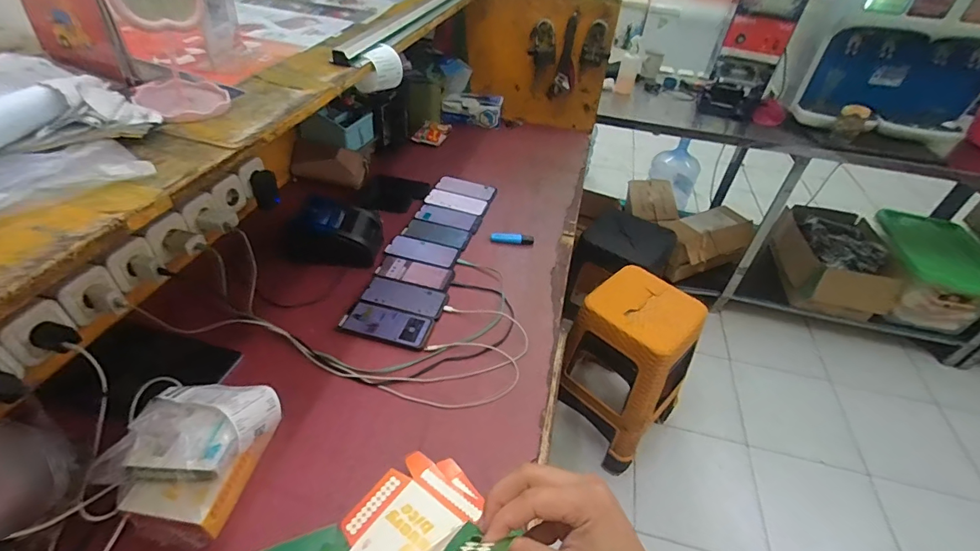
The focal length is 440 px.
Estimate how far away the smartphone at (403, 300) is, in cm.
90.8
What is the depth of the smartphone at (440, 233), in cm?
107.7
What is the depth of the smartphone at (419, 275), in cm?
96.2
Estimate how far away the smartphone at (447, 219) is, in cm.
113.4
